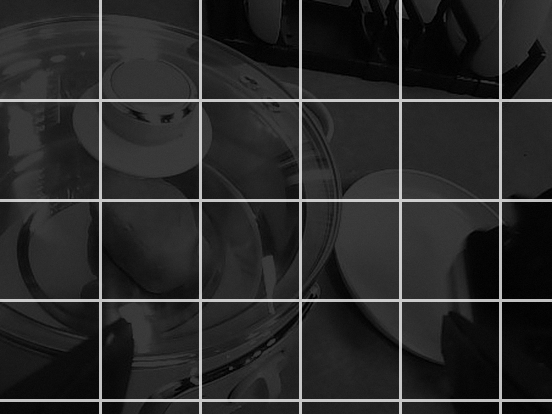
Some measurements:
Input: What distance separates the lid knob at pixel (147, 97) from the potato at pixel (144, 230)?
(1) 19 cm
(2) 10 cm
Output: 2
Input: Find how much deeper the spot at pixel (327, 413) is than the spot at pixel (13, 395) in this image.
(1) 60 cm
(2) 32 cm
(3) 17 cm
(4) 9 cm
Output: 2
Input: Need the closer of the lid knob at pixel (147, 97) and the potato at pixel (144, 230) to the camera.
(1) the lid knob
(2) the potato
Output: 1
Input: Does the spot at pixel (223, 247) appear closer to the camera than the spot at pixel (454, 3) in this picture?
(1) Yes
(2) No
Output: 1
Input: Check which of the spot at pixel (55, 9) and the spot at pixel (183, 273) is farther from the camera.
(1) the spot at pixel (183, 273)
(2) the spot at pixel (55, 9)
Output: 2
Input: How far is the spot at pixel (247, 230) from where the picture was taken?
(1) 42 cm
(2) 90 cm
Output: 1
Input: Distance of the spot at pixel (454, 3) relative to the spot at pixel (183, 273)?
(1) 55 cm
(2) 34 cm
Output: 1
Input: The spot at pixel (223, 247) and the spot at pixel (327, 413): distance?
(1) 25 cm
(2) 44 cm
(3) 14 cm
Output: 3
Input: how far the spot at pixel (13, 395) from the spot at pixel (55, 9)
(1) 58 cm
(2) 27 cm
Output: 1
